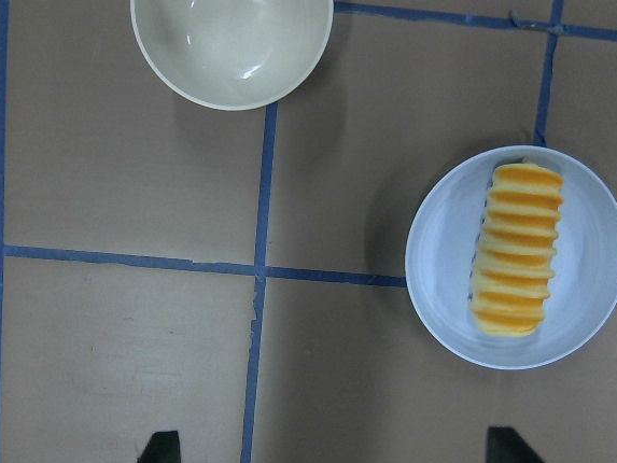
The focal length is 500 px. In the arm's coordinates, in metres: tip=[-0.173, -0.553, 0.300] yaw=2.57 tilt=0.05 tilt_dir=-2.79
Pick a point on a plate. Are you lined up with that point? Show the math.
Plate: pixel (439, 269)
Going straight down, the gripper lands at: (296, 298)
Offset right in the image ~ 0.135 m
Offset up in the image ~ 0.025 m
Image right, in the arm's axes = (cos(yaw), sin(yaw)) = (cos(2.57), sin(2.57)) = (-0.841, 0.541)
Image up, in the arm's axes = (-sin(yaw), cos(yaw)) = (-0.541, -0.841)
Move = offset right * image right + offset up * image up = 0.135 * (-0.841, 0.541) + 0.025 * (-0.541, -0.841) = (-0.127, 0.052) m
Target = tip + move = (-0.173, -0.553) + (-0.127, 0.052) = (-0.300, -0.501) m
Distance to move = sqrt((-0.127)**2 + 0.052**2) = 0.137 m
Lined up (within 0.02 m)? 0.137 >= 0.02, so no
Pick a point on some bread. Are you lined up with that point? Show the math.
Bread: pixel (515, 263)
Going straight down, the gripper lands at: (296, 298)
Offset right in the image ~ 0.185 m
Offset up in the image ~ 0.034 m
Image right, in the arm's axes = (cos(yaw), sin(yaw)) = (cos(2.57), sin(2.57)) = (-0.841, 0.541)
Image up, in the arm's axes = (-sin(yaw), cos(yaw)) = (-0.541, -0.841)
Move = offset right * image right + offset up * image up = 0.185 * (-0.841, 0.541) + 0.034 * (-0.541, -0.841) = (-0.174, 0.071) m
Target = tip + move = (-0.173, -0.553) + (-0.174, 0.071) = (-0.347, -0.482) m
Distance to move = sqrt((-0.174)**2 + 0.071**2) = 0.188 m
Lined up (within 0.02 m)? 0.188 >= 0.02, so no
